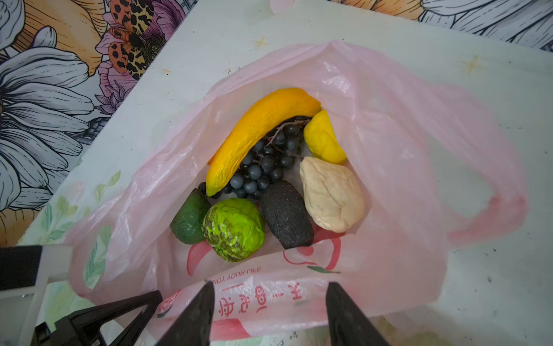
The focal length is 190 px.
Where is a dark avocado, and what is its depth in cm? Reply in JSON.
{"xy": [285, 212], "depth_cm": 22.3}
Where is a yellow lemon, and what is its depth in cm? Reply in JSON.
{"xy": [321, 142], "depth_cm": 22.2}
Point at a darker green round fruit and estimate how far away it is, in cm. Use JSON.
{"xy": [187, 221], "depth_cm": 24.2}
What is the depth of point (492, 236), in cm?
21.8
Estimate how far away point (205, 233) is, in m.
0.224
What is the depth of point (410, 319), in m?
0.213
